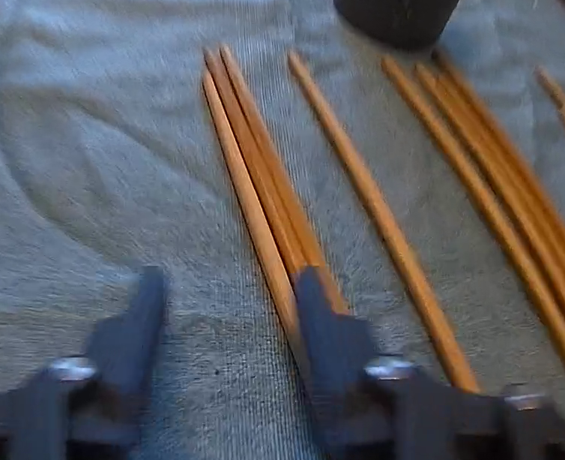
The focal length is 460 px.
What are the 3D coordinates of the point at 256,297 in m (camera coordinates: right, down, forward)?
(-0.009, 0.024, 0.162)

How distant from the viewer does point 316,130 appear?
0.684 feet

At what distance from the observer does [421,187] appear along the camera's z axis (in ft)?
0.670

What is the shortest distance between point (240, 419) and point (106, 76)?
163 millimetres

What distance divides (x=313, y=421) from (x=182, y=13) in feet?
0.711

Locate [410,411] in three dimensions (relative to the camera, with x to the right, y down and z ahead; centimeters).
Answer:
(2.2, 3.2, 7.4)

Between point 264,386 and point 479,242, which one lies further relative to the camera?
point 479,242

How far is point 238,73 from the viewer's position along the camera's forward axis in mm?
215

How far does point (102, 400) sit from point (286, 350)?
0.085 m

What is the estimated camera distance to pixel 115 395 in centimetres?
7.7

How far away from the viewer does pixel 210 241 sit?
0.556 feet

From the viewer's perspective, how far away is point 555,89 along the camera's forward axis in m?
0.276

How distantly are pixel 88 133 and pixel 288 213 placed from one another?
91 mm

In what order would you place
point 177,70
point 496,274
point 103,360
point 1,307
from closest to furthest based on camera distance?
point 103,360, point 1,307, point 496,274, point 177,70

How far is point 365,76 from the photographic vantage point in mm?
237

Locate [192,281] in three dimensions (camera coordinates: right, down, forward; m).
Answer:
(-0.031, 0.018, 0.160)

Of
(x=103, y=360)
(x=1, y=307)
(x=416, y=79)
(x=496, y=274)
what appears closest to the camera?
(x=103, y=360)

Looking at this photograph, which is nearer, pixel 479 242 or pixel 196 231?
pixel 196 231

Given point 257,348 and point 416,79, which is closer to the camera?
point 257,348

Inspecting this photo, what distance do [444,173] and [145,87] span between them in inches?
5.83

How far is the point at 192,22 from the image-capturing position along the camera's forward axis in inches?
9.13

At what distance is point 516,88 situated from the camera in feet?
0.876
